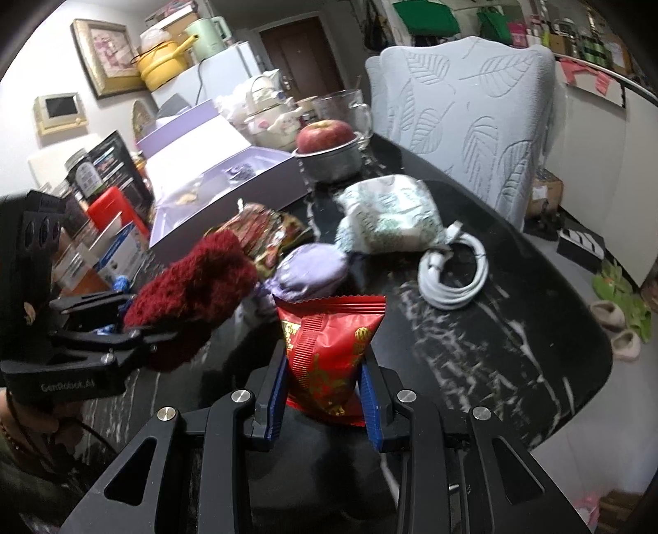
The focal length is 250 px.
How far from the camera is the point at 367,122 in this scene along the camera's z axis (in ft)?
1.170

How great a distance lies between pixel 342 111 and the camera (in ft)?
1.122

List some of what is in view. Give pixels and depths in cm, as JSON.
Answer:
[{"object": "red foil snack packet", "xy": [329, 349], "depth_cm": 9.9}]

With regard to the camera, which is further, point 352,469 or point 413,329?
point 413,329

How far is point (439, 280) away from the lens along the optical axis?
0.551 ft

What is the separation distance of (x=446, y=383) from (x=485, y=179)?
34.7 centimetres

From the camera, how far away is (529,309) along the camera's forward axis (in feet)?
0.438

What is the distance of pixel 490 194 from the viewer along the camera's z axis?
319mm

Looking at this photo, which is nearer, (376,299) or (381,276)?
(376,299)

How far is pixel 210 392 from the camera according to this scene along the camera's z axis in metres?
0.167

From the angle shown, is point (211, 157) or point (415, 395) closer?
point (415, 395)

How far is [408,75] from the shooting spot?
1.315ft

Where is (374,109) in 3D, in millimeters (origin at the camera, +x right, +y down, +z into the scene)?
(210, -707, 857)

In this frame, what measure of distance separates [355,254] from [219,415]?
0.180 m

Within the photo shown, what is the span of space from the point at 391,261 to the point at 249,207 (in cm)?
14.8

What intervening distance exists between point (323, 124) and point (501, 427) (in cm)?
35.1

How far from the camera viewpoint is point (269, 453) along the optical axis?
12.6 centimetres

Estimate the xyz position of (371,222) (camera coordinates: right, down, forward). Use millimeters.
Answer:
(36, -43, 181)
